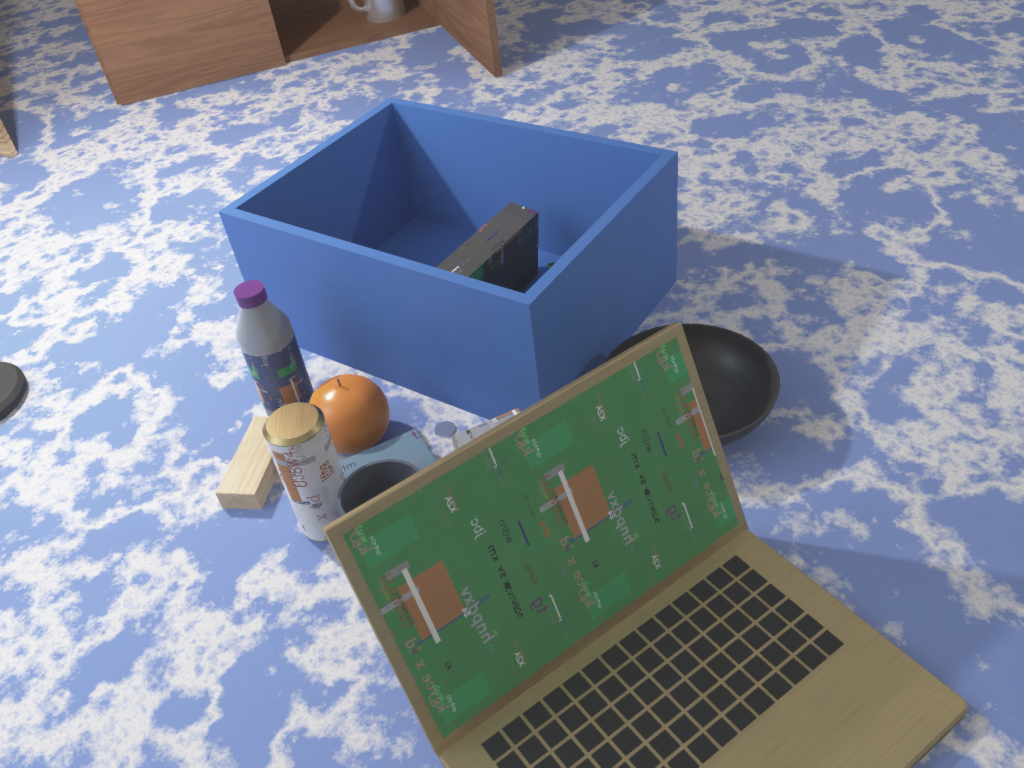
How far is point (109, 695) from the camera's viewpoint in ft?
2.452

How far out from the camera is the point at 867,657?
27.02 inches

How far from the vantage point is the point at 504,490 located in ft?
2.188

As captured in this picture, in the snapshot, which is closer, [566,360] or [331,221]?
[566,360]

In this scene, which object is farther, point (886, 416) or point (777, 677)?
point (886, 416)

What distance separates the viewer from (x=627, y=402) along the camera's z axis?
711 mm

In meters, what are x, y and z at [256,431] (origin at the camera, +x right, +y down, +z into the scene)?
(-0.262, 0.049, 0.936)

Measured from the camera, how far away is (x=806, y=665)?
0.687 meters

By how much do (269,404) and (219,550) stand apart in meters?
0.174

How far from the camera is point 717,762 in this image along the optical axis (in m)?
0.639

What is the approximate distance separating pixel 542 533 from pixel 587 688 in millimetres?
123

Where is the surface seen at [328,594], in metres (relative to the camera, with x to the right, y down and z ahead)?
(-0.161, 0.185, 0.799)

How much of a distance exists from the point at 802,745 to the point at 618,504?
0.214 metres

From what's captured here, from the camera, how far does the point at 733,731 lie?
2.145ft

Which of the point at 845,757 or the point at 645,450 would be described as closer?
the point at 845,757

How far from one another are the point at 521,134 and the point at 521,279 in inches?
6.63

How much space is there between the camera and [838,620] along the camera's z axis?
2.337ft
